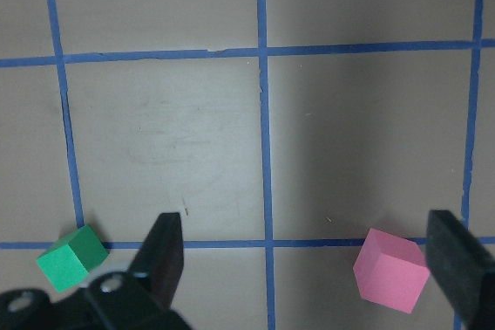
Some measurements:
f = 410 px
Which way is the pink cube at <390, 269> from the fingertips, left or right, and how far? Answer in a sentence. The side-to-side move that centers the gripper on the pink cube at <390, 269> is 11.0 cm to the right.
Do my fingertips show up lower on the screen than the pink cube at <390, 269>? No.
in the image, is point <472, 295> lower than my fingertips Yes.
